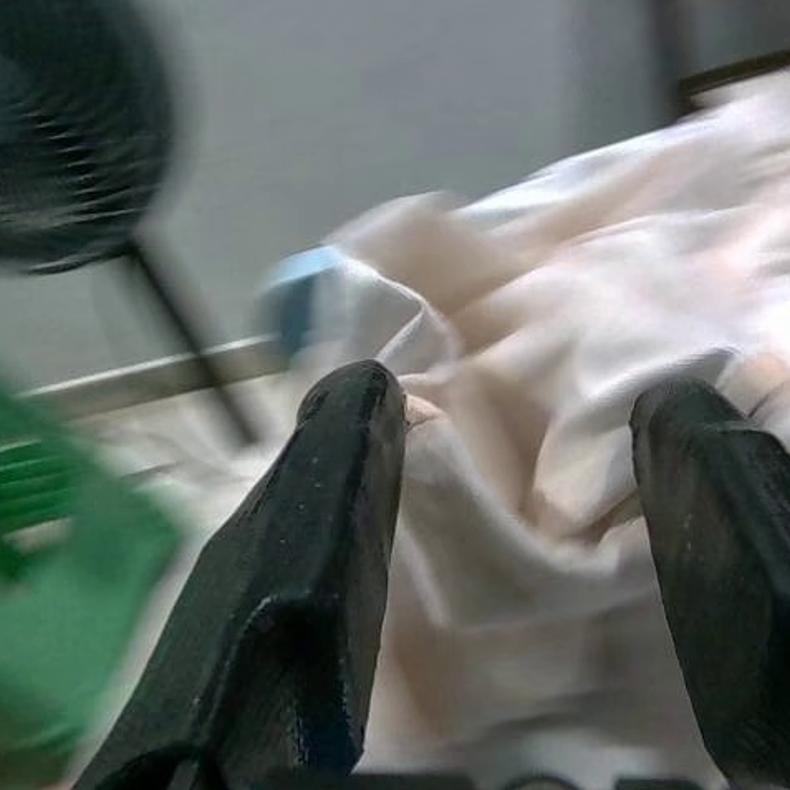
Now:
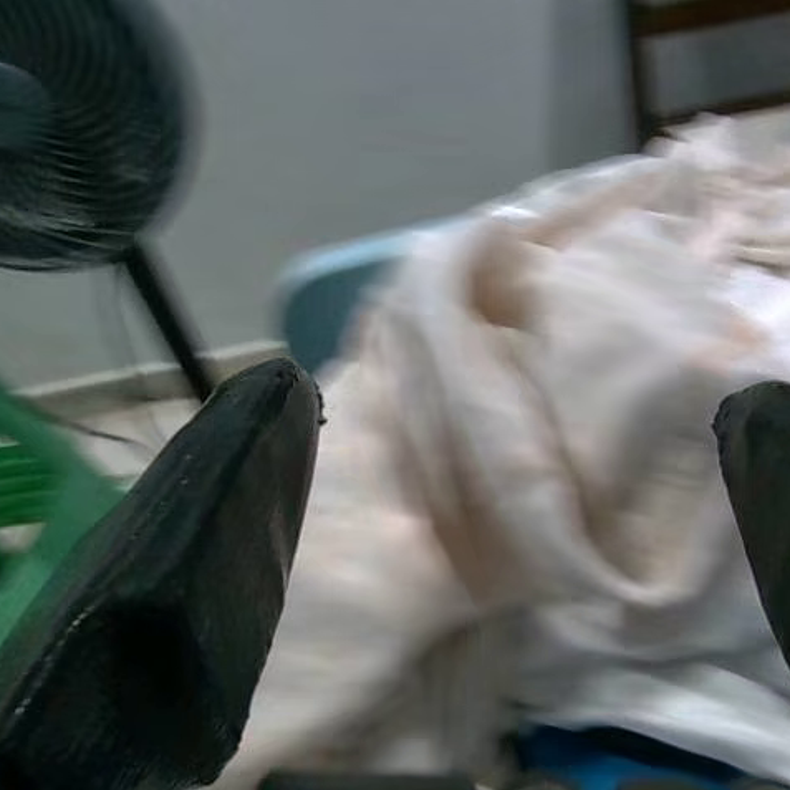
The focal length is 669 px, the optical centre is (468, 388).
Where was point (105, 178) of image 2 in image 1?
[94, 172]
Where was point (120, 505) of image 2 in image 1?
on the gripper
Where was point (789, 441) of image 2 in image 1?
on the gripper
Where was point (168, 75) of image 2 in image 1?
[151, 60]
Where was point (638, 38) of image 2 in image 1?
out of view
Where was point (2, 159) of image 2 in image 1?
out of view
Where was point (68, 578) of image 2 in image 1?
on the gripper
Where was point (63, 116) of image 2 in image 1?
[47, 110]
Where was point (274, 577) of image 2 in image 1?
on the gripper
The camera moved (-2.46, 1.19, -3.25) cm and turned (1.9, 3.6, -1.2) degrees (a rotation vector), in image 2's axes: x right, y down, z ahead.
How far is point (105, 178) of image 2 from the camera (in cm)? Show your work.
Match in image 1: (94, 172)
Lens distortion: small
Corrected for the turn = (94, 172) rotated by (-1.9, -3.6, 1.2) degrees = (46, 180)
Shift in x = 46 - 105 = -59 px
Pixels from centre = 46 - 468 = -422 px
Depth = (focal length · move right - pixels from centre · move ahead) / shift = (669 · (-2.46) - (-422) · (-3.25)) / (-59) = (-1645.74 - 1371.5) / (-59) = -3017.24 / (-59) = 51.1 cm
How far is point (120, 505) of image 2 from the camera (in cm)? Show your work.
Match in image 1: it moves with the camera, so can't triangulate
Estimated depth ≈ 6.6 cm
